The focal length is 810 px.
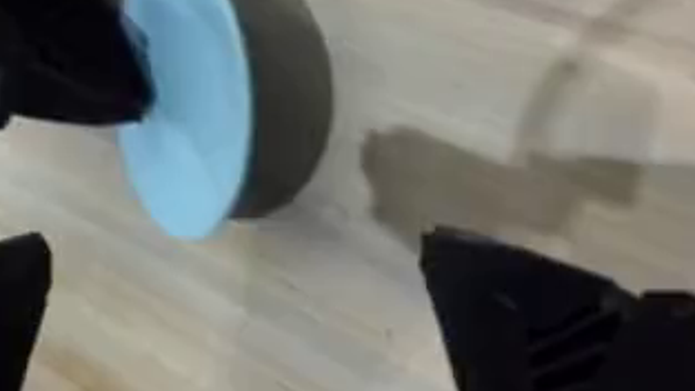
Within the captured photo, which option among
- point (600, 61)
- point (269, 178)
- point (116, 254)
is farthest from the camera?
point (116, 254)

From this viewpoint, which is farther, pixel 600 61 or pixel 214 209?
pixel 214 209

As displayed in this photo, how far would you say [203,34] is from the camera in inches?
12.27

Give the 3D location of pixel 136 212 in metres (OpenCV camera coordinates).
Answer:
(-0.102, 0.008, 0.383)

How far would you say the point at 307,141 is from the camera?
0.330 meters

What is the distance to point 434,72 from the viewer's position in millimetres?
299

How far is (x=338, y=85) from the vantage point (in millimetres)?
317

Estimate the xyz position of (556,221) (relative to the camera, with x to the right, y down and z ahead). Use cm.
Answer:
(7.1, 0.9, 29.3)

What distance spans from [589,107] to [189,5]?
0.495 feet

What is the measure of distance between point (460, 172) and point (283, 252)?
0.088m

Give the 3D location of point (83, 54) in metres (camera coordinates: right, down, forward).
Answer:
(-0.108, -0.058, 0.322)

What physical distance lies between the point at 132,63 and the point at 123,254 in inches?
4.09

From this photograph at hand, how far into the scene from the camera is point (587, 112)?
279mm

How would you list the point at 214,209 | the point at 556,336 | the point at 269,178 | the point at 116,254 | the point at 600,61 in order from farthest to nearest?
the point at 116,254 > the point at 269,178 > the point at 214,209 > the point at 600,61 > the point at 556,336

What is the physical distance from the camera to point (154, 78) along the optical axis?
343 millimetres

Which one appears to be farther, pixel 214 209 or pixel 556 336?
pixel 214 209

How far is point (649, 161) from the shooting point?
274mm

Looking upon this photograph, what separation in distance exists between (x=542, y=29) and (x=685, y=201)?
0.230ft

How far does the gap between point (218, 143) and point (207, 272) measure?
8.2 centimetres

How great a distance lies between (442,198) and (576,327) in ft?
0.523

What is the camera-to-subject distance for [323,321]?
0.349m

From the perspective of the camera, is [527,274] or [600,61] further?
[600,61]

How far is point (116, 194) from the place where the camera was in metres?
0.386
